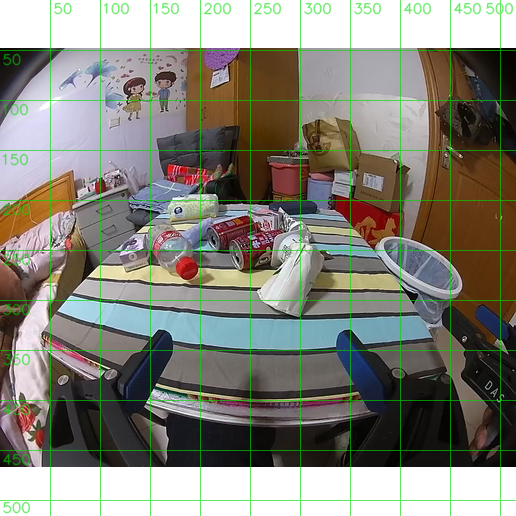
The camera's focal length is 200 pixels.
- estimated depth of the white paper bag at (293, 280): 8.5 inches
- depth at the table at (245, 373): 6.5 inches
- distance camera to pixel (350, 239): 16.1 inches
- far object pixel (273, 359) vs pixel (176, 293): Pixel (176, 293)
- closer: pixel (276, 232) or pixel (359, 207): Pixel (276, 232)
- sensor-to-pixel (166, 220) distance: 20.2 inches
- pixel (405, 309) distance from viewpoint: 8.8 inches
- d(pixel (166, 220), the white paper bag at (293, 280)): 17.8 inches
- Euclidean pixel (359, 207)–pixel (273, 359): 39.7 inches
